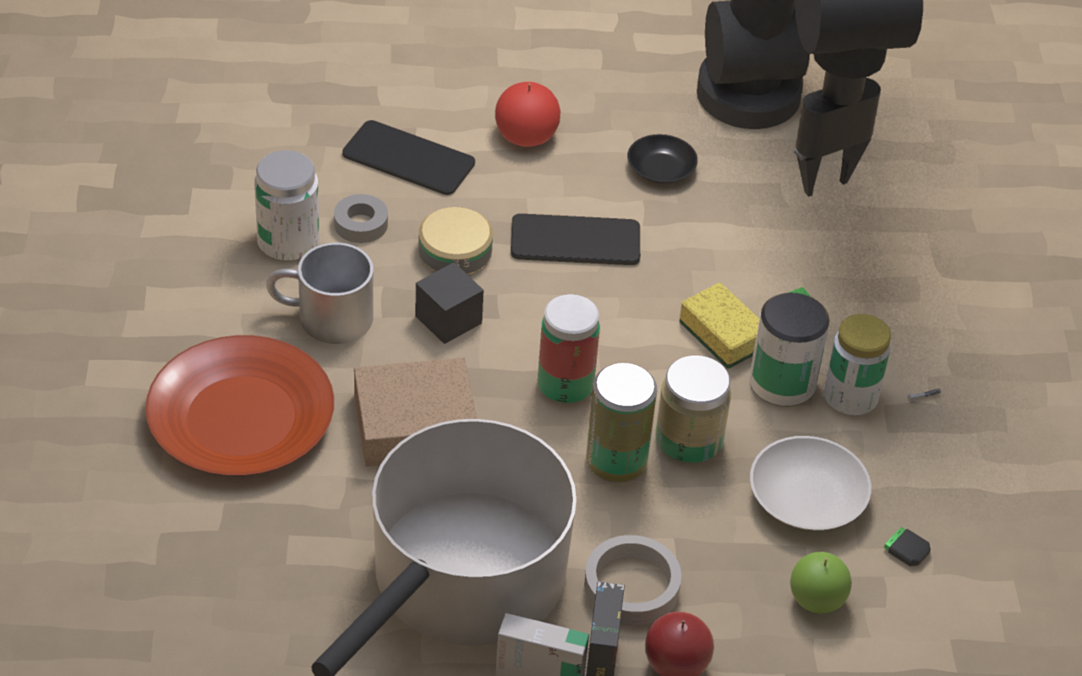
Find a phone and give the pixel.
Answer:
(409, 157)

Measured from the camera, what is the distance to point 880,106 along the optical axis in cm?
285.3

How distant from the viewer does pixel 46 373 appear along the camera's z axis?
2.475 m

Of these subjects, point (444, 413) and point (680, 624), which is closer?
point (680, 624)

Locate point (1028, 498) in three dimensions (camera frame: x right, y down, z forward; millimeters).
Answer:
(517, 171, 2423)

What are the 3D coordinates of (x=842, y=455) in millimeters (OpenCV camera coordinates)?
(320, 125, 2425)

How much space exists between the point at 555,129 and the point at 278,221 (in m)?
0.382

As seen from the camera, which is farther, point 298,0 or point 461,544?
point 298,0

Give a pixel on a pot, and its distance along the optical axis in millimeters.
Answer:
(465, 526), 2354 millimeters

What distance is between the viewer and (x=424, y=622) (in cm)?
224.6

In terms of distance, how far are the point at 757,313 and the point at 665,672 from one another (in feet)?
1.751

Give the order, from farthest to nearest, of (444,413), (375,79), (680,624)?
(375,79), (444,413), (680,624)

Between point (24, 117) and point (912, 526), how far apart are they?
46.15 inches

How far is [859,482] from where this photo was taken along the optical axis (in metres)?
2.405

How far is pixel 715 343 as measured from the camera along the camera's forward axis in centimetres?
252.8

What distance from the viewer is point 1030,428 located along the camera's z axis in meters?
2.492

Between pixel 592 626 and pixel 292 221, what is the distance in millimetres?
647

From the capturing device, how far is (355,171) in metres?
2.720

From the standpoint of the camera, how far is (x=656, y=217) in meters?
2.692
